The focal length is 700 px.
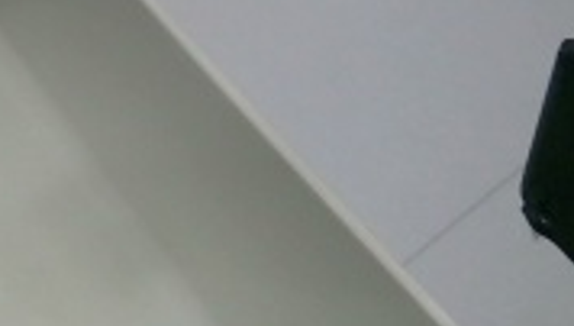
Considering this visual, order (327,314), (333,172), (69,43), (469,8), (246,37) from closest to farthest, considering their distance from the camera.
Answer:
1. (327,314)
2. (69,43)
3. (333,172)
4. (246,37)
5. (469,8)

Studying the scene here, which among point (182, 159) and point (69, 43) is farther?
point (69, 43)

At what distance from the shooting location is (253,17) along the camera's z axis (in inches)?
12.33

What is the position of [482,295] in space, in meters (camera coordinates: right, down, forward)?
(0.066, 0.046, 0.271)

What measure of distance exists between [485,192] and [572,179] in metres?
0.211

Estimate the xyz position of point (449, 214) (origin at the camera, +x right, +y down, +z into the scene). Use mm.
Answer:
(59, 19, 286)

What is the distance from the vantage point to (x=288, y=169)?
161mm

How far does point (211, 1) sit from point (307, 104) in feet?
0.216

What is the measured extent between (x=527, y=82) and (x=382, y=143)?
3.28 inches

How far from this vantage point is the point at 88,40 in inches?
8.19

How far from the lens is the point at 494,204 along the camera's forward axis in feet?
0.965

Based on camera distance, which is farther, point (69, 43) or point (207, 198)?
point (69, 43)

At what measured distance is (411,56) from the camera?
32.6 centimetres

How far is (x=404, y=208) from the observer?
282 mm

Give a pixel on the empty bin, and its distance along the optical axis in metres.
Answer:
(256, 156), 0.169 metres

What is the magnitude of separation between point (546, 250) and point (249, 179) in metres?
0.157

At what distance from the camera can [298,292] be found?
18.4 centimetres

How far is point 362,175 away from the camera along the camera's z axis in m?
0.284
